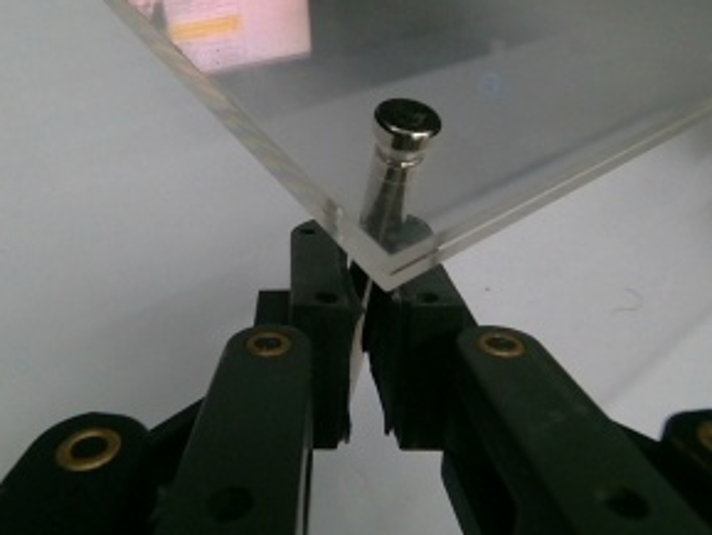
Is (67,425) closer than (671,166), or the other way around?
(67,425)

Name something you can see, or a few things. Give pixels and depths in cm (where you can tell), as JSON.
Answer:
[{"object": "metal corner pin", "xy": [402, 154], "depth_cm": 8.9}, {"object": "panel", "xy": [535, 67]}]

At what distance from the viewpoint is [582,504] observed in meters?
0.051

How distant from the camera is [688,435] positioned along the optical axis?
0.208ft

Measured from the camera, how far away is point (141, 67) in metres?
0.171

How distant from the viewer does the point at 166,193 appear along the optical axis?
0.151 m

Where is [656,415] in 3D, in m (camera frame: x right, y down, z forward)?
(0.091, 0.045, 0.169)

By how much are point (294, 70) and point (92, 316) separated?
3.70 inches

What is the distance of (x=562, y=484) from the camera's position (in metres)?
0.053

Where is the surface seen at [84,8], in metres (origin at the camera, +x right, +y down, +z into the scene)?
(-0.093, -0.089, 0.176)

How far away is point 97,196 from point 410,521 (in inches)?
4.65

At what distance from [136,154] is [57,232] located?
0.112ft

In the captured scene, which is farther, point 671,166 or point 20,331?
point 671,166

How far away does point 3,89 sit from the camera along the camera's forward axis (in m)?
0.150

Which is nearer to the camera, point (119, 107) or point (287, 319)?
point (287, 319)

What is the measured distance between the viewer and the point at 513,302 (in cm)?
17.3

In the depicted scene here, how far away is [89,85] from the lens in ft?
0.529

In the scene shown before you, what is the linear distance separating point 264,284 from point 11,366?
0.064m
